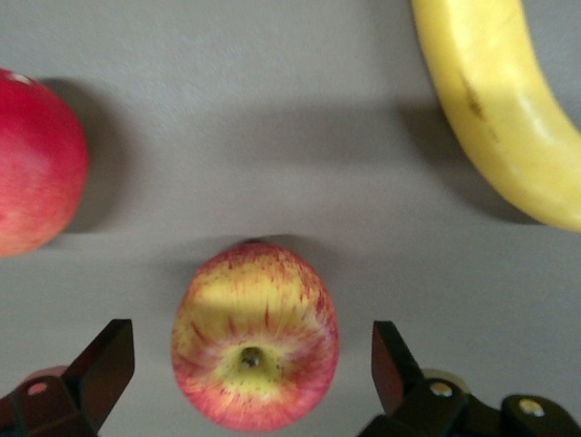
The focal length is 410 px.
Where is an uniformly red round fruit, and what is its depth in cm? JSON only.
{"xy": [13, 142], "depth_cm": 14.4}
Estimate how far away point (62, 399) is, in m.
0.100
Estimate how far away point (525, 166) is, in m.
0.168
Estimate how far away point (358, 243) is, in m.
0.214
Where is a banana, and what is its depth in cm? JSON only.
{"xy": [509, 122], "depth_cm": 16.3}
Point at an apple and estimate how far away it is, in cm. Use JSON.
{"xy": [257, 341], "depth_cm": 15.7}
